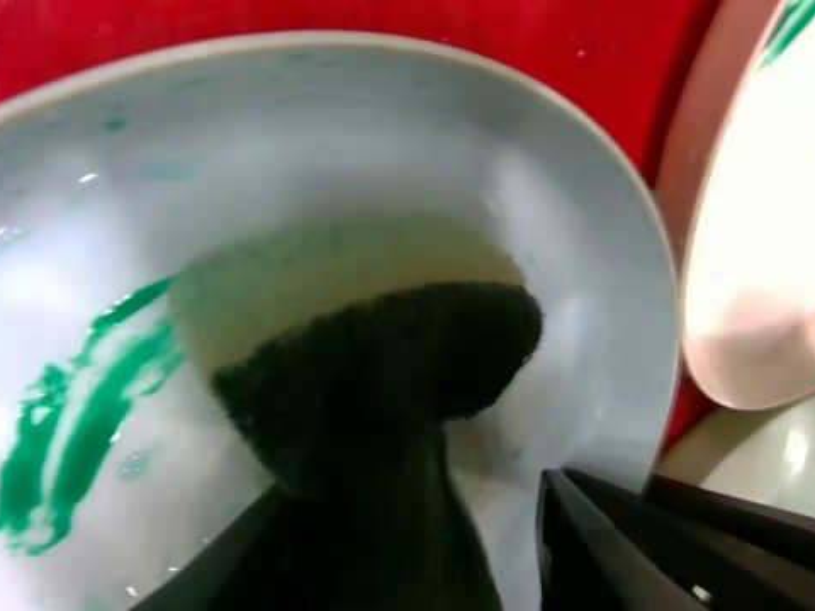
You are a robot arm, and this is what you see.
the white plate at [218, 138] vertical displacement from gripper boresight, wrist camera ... 59 mm up
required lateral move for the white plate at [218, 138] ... left
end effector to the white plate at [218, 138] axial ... 15 mm
